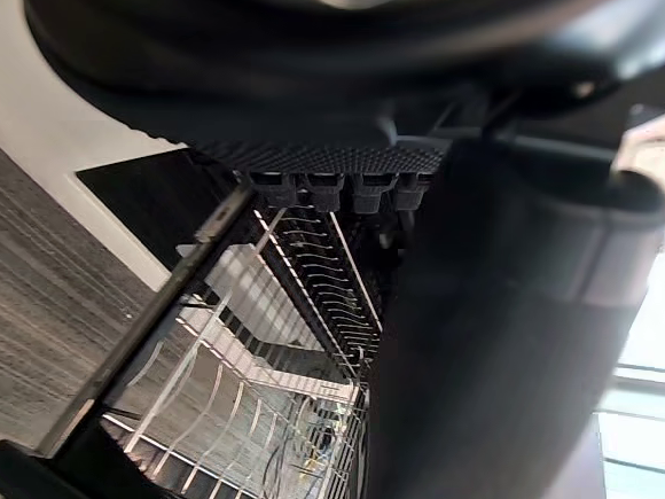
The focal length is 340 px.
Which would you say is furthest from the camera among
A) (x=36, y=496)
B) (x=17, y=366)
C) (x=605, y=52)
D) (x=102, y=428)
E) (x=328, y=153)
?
(x=17, y=366)

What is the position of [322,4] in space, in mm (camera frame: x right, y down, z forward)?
(-1, -27, 39)

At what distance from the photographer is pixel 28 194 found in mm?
601

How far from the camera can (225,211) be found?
31.8 centimetres

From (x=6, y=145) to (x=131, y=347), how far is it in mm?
512

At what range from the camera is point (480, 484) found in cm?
4.7

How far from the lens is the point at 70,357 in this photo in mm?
652

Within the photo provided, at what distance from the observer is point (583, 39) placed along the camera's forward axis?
38mm

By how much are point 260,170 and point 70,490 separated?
0.222 m

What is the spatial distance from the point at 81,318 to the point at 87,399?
0.564m

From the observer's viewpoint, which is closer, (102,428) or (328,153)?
(328,153)

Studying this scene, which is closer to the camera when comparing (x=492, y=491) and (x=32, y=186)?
(x=492, y=491)

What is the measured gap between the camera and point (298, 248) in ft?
1.441

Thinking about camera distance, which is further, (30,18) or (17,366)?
(17,366)

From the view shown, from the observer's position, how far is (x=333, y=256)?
1.459 feet

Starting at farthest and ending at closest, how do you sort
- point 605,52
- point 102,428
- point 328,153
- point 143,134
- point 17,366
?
1. point 17,366
2. point 143,134
3. point 102,428
4. point 328,153
5. point 605,52

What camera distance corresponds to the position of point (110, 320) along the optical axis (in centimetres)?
72.2

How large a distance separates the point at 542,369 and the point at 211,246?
0.284 metres

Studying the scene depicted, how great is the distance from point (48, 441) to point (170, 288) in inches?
4.66

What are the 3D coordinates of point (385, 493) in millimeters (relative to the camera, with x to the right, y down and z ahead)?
(8, 39, 52)

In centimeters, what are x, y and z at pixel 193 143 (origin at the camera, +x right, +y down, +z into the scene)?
(-2.5, -1.9, 6.3)

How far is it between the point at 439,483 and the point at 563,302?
0.031m

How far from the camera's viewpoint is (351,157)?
67 mm
